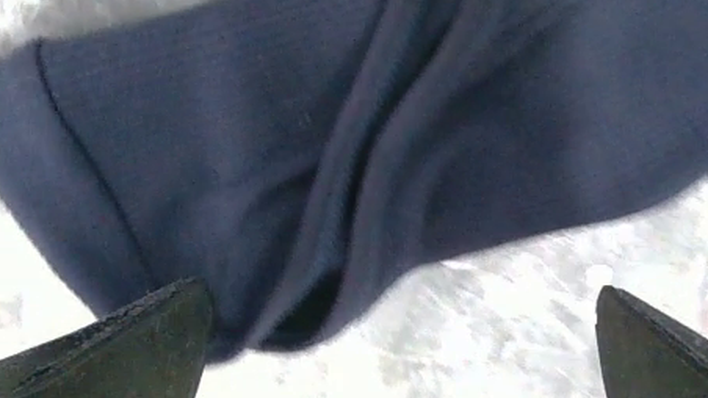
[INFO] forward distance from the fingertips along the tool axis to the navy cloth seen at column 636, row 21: 42 mm
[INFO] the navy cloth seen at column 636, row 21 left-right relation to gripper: Right
